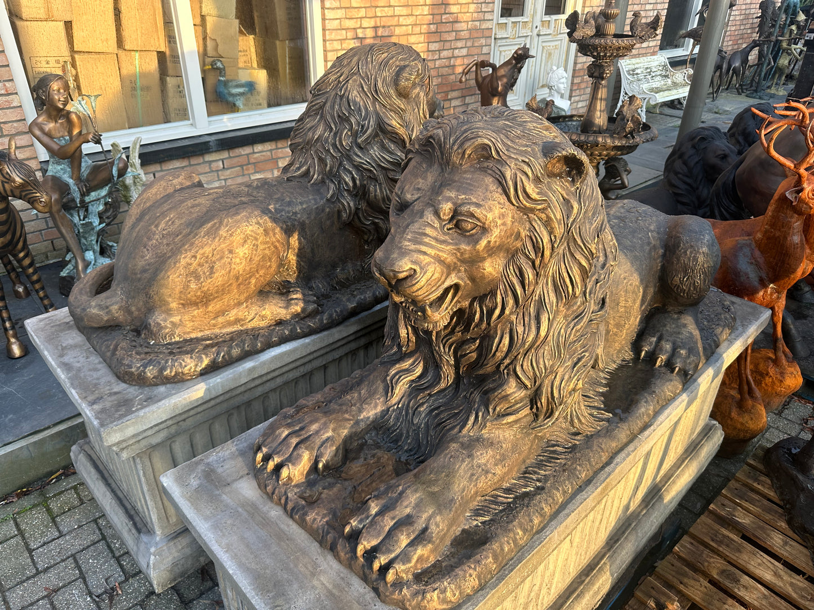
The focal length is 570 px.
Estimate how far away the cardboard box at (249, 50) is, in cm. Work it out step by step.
Edge pixels: (246, 34), (246, 67)
Actual span ≈ 31.2 cm
Span in the image = 67 - 34 = 33 px
Distance from the camera = focal length * actual span / span in the image = 570 * 31.2 / 33 = 538.9 cm
